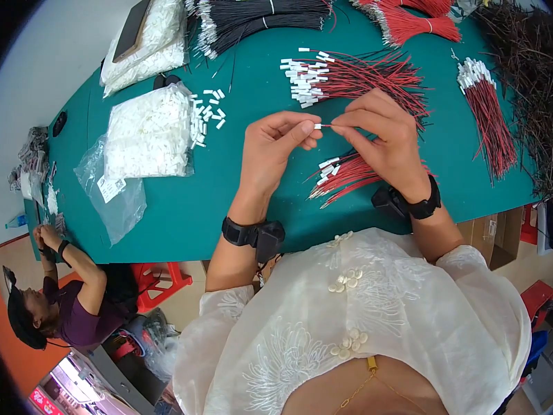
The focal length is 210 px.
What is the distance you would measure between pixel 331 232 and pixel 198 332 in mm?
266

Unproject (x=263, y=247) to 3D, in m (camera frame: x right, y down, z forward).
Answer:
(-0.018, 0.056, 0.293)

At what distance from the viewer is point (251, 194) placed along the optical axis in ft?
0.856

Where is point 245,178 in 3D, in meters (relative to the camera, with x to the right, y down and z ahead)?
(-0.039, -0.035, 0.260)

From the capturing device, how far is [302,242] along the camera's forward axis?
0.374 metres

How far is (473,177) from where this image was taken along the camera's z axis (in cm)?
28.7

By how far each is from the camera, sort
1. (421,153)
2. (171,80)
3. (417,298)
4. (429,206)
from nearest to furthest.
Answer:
(417,298)
(429,206)
(421,153)
(171,80)

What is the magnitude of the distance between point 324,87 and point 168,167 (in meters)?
0.297

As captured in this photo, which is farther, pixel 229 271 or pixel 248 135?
pixel 229 271

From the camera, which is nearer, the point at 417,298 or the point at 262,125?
the point at 417,298

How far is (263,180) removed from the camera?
0.255 m

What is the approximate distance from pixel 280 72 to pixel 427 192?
30.0 cm

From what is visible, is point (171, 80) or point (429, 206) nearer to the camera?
point (429, 206)

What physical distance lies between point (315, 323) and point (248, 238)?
0.150 meters

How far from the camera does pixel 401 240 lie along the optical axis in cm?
32.9

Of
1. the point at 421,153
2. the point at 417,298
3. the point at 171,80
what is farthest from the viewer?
the point at 171,80

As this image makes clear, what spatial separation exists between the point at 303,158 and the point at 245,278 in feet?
0.712

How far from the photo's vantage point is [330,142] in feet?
1.069

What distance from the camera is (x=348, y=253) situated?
0.830 feet

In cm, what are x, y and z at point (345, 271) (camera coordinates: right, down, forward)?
(7.9, 7.3, 22.8)

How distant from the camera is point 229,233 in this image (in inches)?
11.48

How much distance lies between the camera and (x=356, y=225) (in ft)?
1.146

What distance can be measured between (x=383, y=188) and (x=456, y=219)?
8.50 inches
